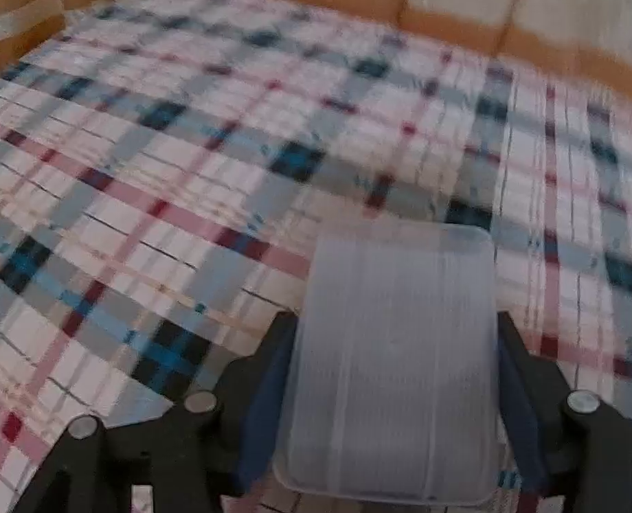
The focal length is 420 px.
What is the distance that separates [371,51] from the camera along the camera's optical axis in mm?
271

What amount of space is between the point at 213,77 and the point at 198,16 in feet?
0.35

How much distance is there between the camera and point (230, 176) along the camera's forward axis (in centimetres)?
18.5

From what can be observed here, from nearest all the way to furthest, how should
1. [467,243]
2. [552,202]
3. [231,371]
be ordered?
[231,371]
[467,243]
[552,202]

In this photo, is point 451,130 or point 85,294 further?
point 451,130

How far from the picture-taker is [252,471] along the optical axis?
0.08 metres

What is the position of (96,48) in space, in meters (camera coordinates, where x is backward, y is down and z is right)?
(-0.257, -0.147, -0.173)

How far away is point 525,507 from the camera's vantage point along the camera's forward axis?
4.15 inches

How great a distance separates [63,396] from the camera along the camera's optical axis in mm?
120

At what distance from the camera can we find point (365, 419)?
9.5 cm

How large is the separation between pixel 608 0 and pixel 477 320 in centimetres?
29.7

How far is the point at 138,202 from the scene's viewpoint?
0.565ft

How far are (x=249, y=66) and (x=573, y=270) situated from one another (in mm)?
219

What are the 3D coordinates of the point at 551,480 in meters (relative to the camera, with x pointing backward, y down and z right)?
(-0.061, 0.043, 0.041)

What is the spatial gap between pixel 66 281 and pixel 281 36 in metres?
0.22

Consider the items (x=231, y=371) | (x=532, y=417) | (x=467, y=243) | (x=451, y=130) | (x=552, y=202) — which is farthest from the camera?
(x=451, y=130)

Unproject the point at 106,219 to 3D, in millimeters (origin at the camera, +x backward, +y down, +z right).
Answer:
(-165, -14, -91)

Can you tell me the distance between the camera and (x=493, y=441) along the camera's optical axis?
90 millimetres

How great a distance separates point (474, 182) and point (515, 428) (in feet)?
0.47

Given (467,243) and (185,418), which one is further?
(467,243)

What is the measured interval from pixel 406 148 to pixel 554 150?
0.10 m

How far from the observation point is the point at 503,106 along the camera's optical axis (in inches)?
9.59

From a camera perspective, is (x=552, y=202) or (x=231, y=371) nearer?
(x=231, y=371)
